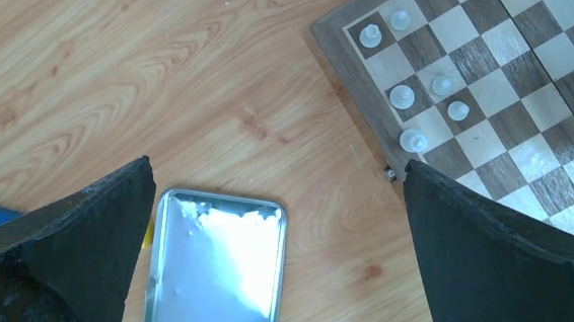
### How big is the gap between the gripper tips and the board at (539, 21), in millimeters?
Something like 306 mm.

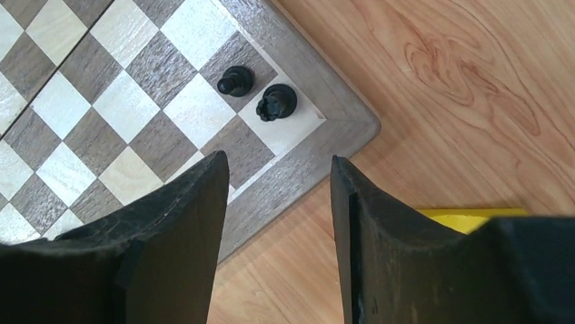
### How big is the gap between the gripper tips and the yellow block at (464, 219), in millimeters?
Something like 119 mm.

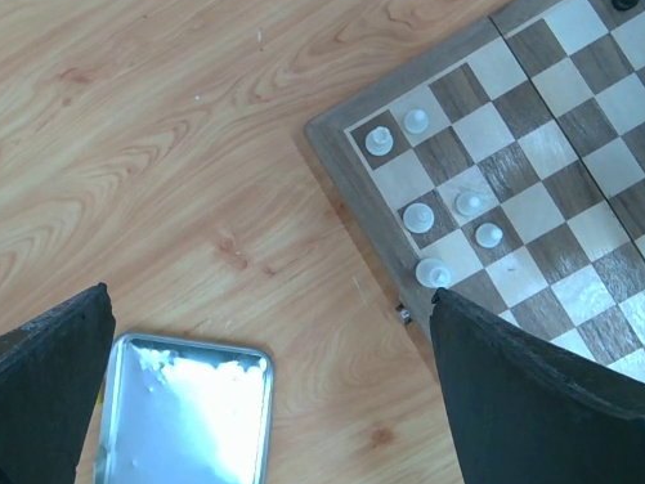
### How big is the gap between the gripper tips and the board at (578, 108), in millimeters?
Something like 304 mm.

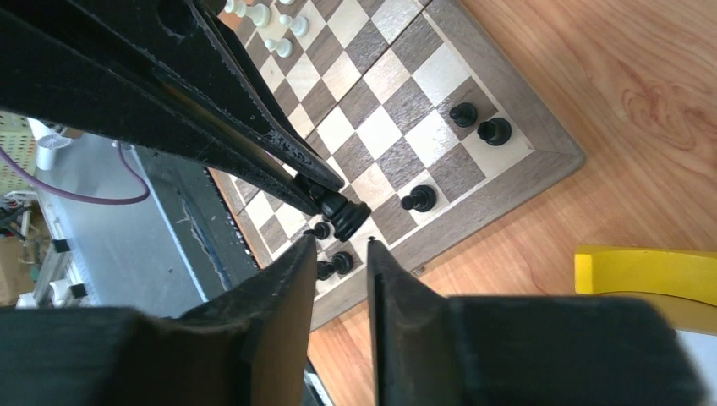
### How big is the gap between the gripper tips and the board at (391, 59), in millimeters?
Something like 170 mm.

